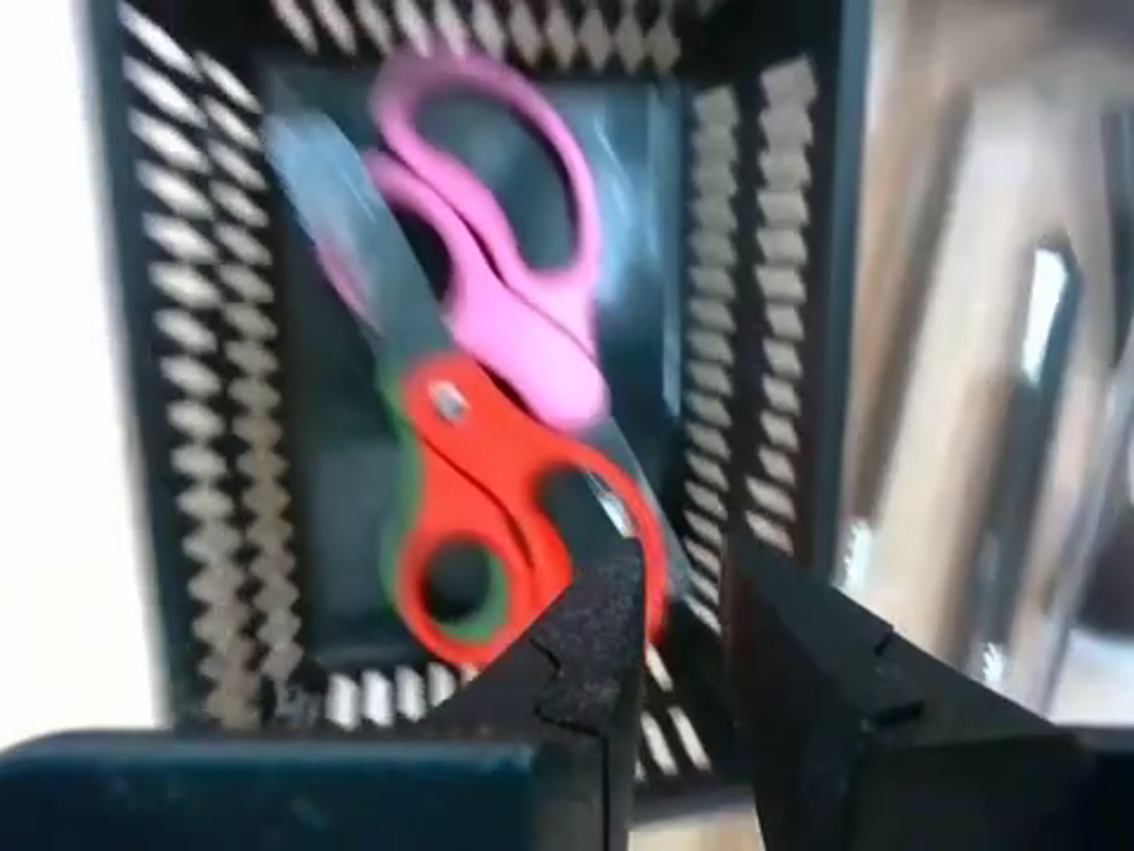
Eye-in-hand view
To place the pink plastic-handled scissors at the black tray near (759, 62), which direction across the image would it travel, left or right?
right
Compared with 5.7 cm, is the pink plastic-handled scissors narrower?
yes
To be placed on the black tray near (759, 62), does the pink plastic-handled scissors have to go down or up in the frame?
up
